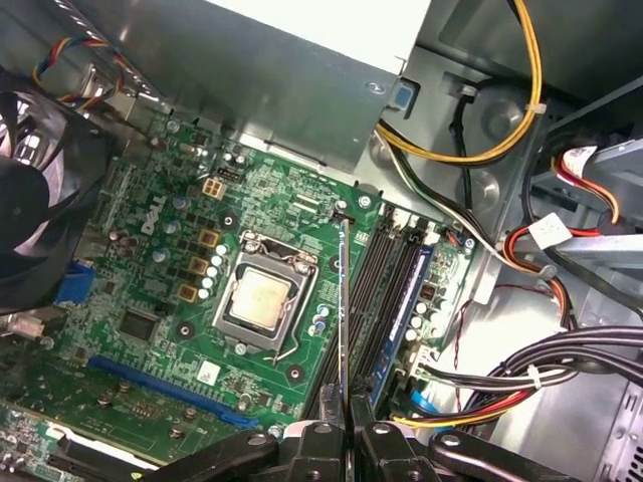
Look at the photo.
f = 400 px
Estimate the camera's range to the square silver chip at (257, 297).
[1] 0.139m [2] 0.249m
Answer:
[2]
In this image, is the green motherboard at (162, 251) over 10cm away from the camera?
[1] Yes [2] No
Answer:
[1]
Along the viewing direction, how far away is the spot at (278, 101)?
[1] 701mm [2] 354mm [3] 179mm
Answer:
[3]
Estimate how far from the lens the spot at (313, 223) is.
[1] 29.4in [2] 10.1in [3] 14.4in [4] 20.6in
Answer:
[2]
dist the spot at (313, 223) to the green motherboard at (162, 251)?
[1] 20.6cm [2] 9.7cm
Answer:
[2]
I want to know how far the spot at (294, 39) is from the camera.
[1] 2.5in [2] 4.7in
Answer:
[2]
